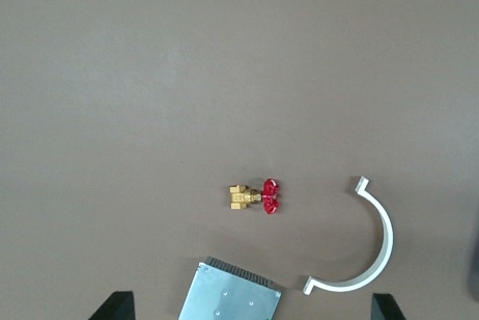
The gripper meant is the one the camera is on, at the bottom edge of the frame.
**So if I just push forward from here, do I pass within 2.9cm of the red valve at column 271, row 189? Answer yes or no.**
yes

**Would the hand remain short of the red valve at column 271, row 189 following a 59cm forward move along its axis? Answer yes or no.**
no

